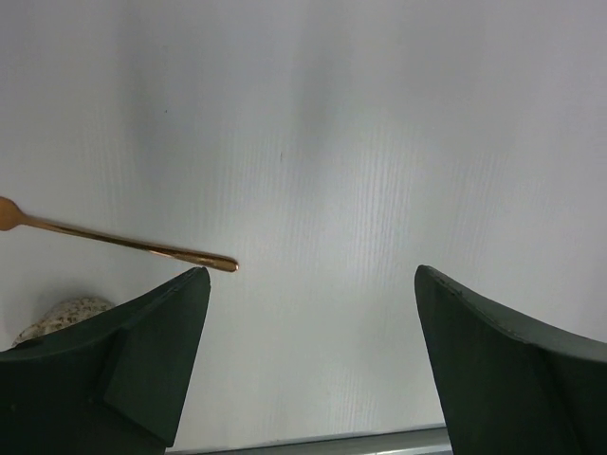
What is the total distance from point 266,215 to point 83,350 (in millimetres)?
220

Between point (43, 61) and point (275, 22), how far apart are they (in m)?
0.150

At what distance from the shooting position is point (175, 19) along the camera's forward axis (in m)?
0.238

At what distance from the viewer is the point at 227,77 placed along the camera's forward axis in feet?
0.831

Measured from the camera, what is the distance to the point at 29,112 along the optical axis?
23.8 centimetres

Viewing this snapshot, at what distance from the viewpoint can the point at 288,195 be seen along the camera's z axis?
0.937 feet

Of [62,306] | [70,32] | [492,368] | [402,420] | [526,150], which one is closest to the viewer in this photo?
[492,368]

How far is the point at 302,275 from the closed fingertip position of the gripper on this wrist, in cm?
16.1

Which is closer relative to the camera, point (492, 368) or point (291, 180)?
point (492, 368)

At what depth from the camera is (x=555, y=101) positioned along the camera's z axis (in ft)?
0.993

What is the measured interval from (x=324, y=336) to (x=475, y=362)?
0.248 meters

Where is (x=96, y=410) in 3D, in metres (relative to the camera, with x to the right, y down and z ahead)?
(-0.042, 0.036, 0.073)

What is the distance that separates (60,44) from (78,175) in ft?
0.273

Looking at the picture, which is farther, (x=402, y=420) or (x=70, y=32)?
(x=402, y=420)

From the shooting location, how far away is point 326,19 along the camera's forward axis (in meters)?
0.254

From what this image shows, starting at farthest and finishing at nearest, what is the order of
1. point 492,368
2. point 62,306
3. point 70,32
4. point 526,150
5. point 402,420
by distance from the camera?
point 402,420
point 526,150
point 62,306
point 70,32
point 492,368

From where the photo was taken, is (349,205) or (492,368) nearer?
(492,368)

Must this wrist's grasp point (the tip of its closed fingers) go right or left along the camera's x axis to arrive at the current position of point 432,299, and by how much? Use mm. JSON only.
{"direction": "right", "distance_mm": 42}

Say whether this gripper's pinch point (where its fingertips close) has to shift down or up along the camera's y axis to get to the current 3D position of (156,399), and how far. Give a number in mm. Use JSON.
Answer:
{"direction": "down", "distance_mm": 28}

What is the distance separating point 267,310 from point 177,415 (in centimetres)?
19.6

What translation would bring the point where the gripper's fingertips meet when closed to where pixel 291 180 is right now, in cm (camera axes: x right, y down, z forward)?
(-1.4, -5.5, 13.3)

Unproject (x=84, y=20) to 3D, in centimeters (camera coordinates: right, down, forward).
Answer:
(-14.0, -13.0, 22.9)

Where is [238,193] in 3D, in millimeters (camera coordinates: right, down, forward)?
(-53, -26, 279)

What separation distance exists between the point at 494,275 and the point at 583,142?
0.138 metres

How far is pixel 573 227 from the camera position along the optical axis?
1.128 feet

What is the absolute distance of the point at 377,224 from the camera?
30.7 cm

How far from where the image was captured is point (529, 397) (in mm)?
70
